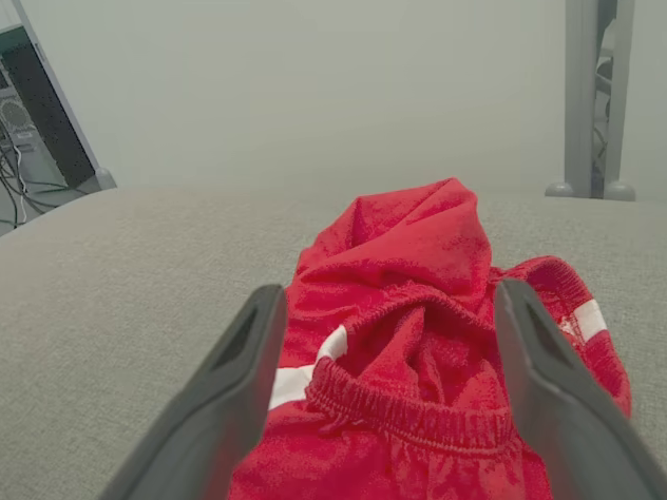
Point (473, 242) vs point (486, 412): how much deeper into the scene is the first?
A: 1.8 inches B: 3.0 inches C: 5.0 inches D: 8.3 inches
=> B: 3.0 inches
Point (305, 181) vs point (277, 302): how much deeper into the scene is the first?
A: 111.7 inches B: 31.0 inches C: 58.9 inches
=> B: 31.0 inches
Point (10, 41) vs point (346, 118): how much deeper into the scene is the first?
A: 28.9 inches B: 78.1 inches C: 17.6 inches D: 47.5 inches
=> A: 28.9 inches
